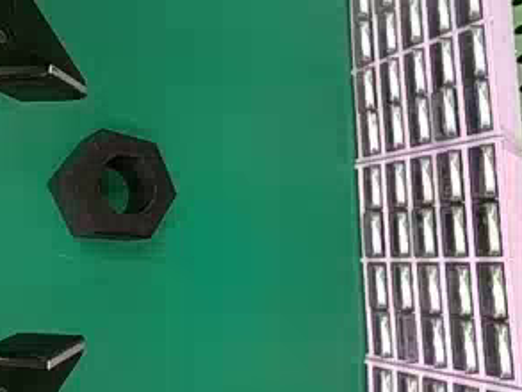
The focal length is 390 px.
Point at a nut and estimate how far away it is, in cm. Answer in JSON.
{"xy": [86, 198], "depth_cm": 29.6}
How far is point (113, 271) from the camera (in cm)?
35.6
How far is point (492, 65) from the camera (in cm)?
52.3
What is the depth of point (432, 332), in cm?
56.8
